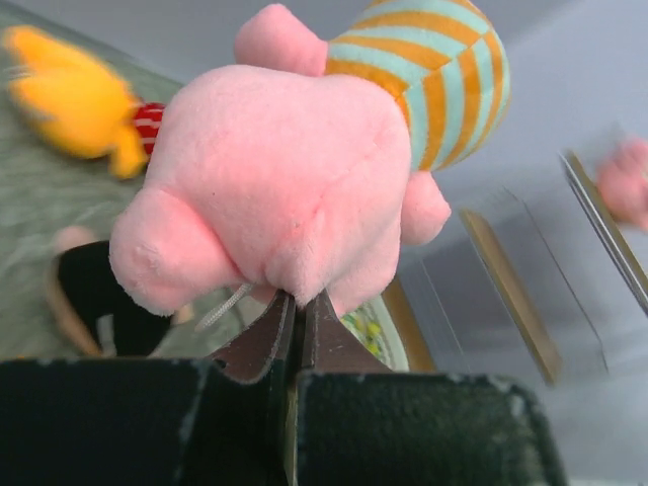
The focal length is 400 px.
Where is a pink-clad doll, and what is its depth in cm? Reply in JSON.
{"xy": [622, 181], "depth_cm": 52.9}
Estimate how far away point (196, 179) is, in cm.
11.9
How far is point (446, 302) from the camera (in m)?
0.88
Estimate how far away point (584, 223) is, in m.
0.77
